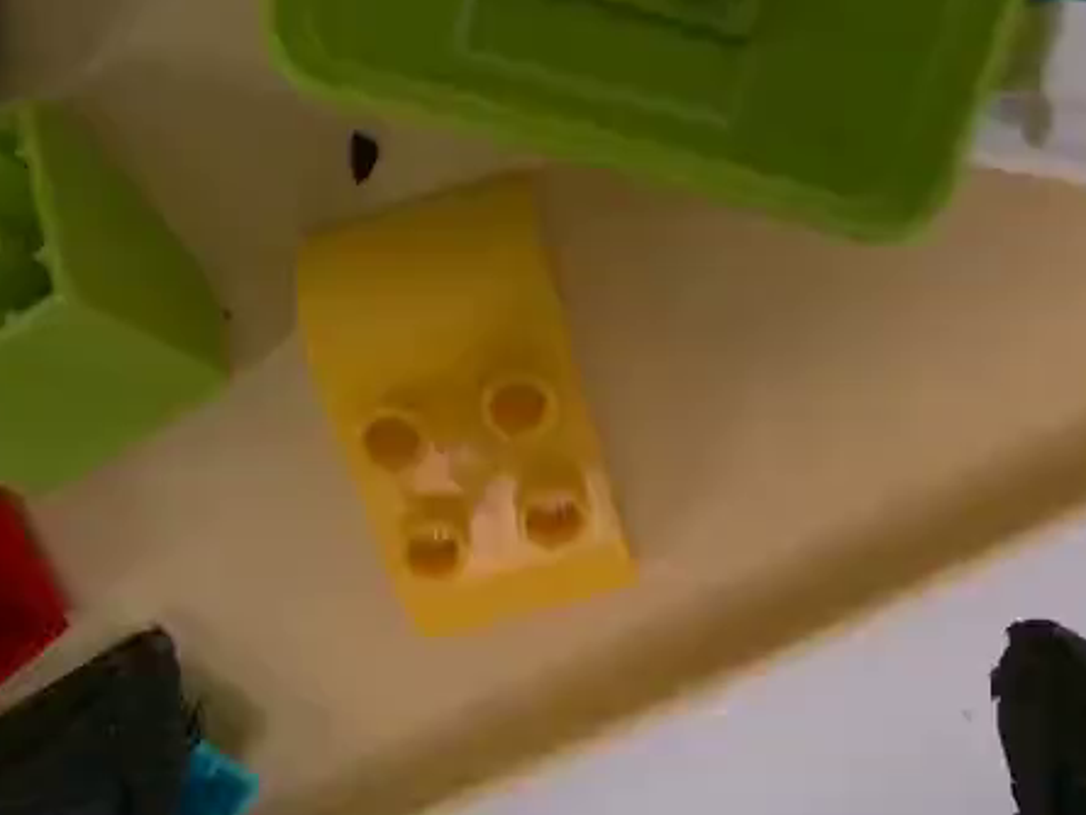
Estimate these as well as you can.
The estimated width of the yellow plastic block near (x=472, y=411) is 31 mm.
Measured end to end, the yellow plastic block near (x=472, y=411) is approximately 58 mm.
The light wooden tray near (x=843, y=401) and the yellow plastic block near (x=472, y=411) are 60 mm apart.
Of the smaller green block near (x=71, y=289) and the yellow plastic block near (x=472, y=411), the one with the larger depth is the yellow plastic block.
